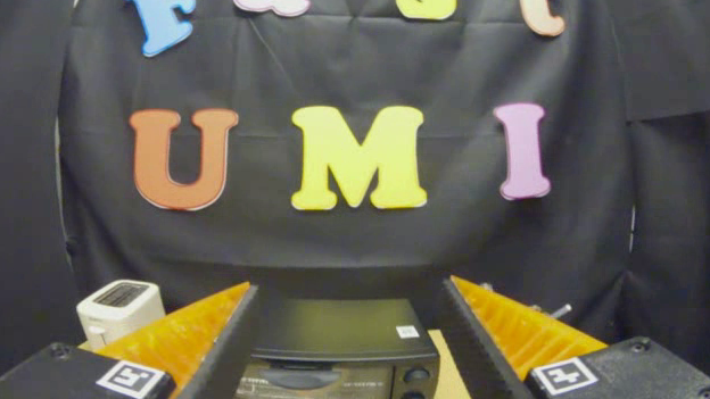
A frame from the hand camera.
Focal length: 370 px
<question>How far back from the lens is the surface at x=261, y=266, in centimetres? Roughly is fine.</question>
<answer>89 centimetres</answer>
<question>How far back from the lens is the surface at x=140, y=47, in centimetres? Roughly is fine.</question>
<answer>86 centimetres</answer>
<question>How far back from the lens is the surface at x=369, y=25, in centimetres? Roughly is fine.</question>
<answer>92 centimetres</answer>
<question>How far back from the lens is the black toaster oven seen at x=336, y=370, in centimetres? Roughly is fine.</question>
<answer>44 centimetres</answer>
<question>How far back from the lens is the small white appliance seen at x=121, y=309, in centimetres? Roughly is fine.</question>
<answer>57 centimetres</answer>
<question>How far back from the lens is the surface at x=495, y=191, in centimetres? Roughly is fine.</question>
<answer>91 centimetres</answer>
